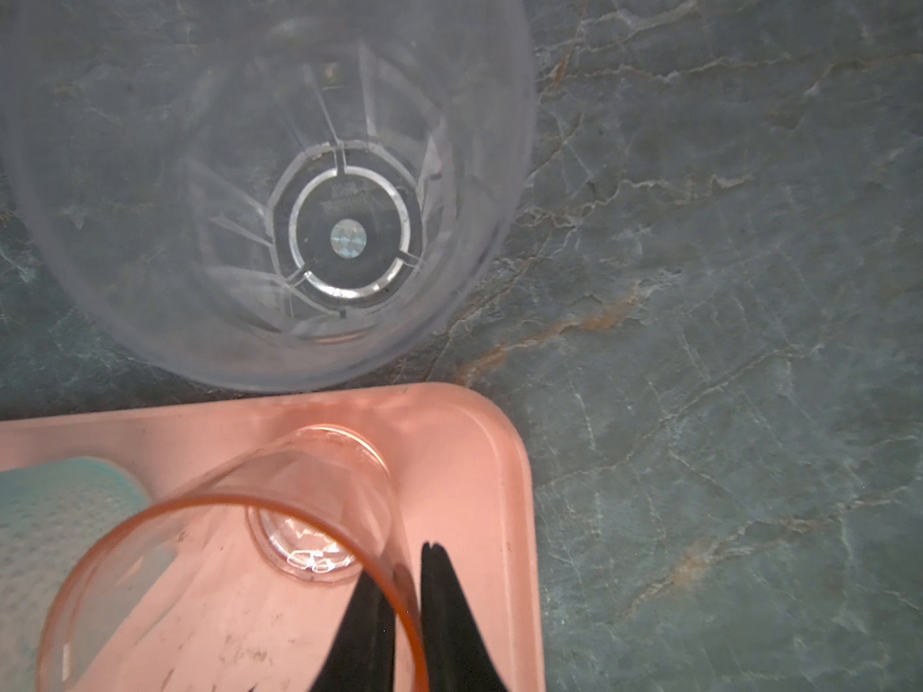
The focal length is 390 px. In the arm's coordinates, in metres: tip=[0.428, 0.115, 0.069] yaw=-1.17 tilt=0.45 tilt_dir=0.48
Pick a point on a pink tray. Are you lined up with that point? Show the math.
Pink tray: pixel (446, 440)
Going straight down, the gripper lands at: (405, 480)
Error right in the image ≈ 0.015 m
Error up in the image ≈ 0.014 m
Image right, in the arm's axes = (cos(yaw), sin(yaw)) = (cos(-1.17), sin(-1.17)) = (0.390, -0.921)
Image up, in the arm's axes = (-sin(yaw), cos(yaw)) = (0.921, 0.390)
Move = error right × image right + error up × image up = 0.015 × (0.390, -0.921) + 0.014 × (0.921, 0.390) = (0.019, -0.008) m
Target = tip + move = (0.428, 0.115) + (0.019, -0.008) = (0.447, 0.107) m
Length of the move = √(0.019² + (-0.008)²) = 0.021 m
Lined up (within 0.02 m)? 0.021 ≥ 0.02, so no
